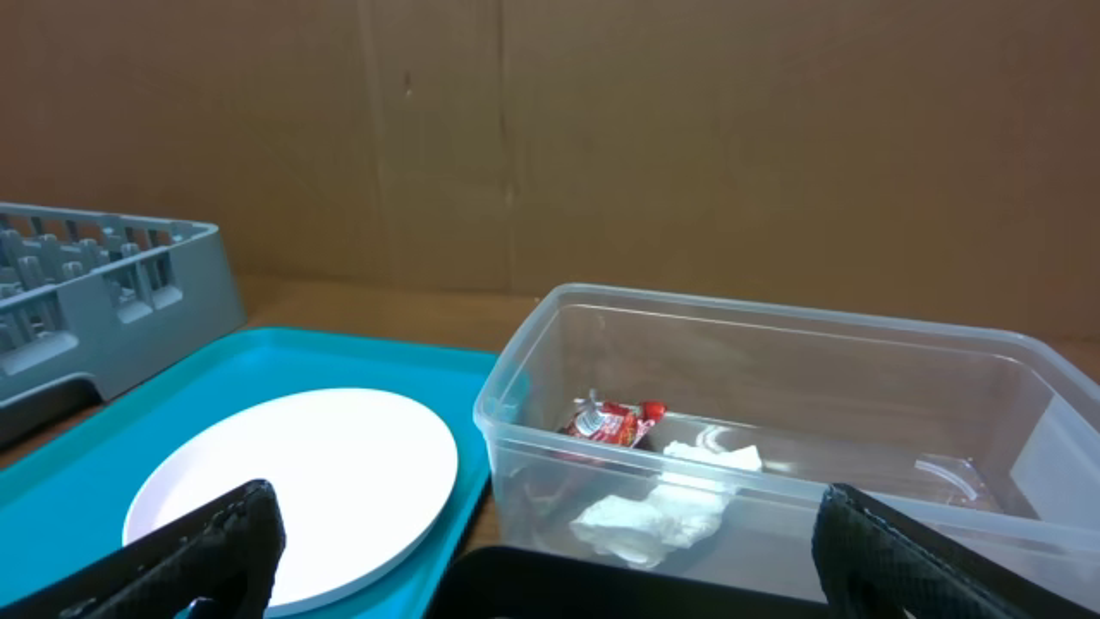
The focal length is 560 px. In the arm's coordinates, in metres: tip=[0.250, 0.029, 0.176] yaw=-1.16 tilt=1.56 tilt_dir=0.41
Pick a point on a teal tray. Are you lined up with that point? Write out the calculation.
Teal tray: pixel (71, 487)
Spot straight below the gripper: below the picture
Gap right in the picture ≈ -0.305 m
Gap up in the picture ≈ 0.202 m
Picture right, in the arm's axes = (cos(yaw), sin(yaw)) = (cos(-1.16), sin(-1.16)) = (0.399, -0.917)
Picture up, in the arm's axes = (-sin(yaw), cos(yaw)) = (0.917, 0.399)
Move = gap right · picture right + gap up · picture up = -0.305 · (0.399, -0.917) + 0.202 · (0.917, 0.399) = (0.064, 0.360) m
Target = tip + move = (0.250, 0.029) + (0.064, 0.360) = (0.314, 0.389) m
Distance to move = √(0.064² + 0.360²) = 0.366 m
Lined up (within 0.02 m)? 0.366 ≥ 0.02, so no
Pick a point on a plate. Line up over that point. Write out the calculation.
Plate: pixel (353, 453)
Spot straight below the gripper: below the picture
Gap right in the picture ≈ -0.129 m
Gap up in the picture ≈ 0.228 m
Picture right, in the arm's axes = (cos(yaw), sin(yaw)) = (cos(-1.16), sin(-1.16)) = (0.399, -0.917)
Picture up, in the arm's axes = (-sin(yaw), cos(yaw)) = (0.917, 0.399)
Move = gap right · picture right + gap up · picture up = -0.129 · (0.399, -0.917) + 0.228 · (0.917, 0.399) = (0.158, 0.209) m
Target = tip + move = (0.250, 0.029) + (0.158, 0.209) = (0.408, 0.238) m
Distance to move = √(0.158² + 0.209²) = 0.262 m
Lined up before the move (within 0.02 m)? 0.262 ≥ 0.02, so no
